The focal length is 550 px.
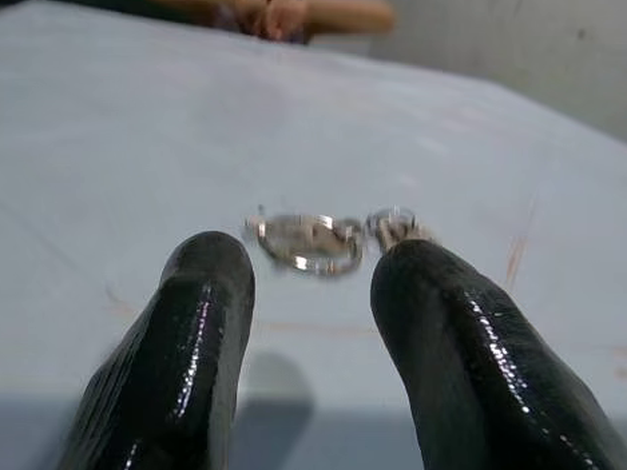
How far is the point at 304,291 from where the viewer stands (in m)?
0.189

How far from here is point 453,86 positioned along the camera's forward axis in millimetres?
821

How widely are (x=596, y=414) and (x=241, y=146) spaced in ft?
0.926

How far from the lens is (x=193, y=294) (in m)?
0.074

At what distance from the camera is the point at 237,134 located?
34.8 centimetres

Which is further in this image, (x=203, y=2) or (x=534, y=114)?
(x=203, y=2)

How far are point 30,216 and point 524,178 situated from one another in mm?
335

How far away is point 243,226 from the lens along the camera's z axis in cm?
22.3

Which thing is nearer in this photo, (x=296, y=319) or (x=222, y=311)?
(x=222, y=311)

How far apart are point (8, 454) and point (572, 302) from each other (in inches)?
8.24

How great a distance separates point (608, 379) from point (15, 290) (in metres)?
0.188

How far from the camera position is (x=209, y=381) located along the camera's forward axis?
6.3cm

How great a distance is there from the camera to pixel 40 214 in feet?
0.637

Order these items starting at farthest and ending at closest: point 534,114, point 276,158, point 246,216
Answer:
point 534,114 → point 276,158 → point 246,216

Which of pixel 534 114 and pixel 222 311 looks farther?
pixel 534 114

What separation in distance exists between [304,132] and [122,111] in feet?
0.414

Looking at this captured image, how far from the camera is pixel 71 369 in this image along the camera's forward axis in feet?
0.423

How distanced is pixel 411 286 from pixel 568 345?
0.137m

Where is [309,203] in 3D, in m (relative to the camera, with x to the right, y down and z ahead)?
(-0.002, -0.015, 0.261)

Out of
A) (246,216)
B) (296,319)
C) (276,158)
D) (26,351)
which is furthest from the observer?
(276,158)

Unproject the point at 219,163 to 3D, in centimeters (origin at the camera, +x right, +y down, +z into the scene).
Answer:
(-5.0, -3.9, 28.8)

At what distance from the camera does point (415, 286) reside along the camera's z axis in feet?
0.294

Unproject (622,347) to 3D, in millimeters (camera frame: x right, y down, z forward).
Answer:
(113, 41, 208)
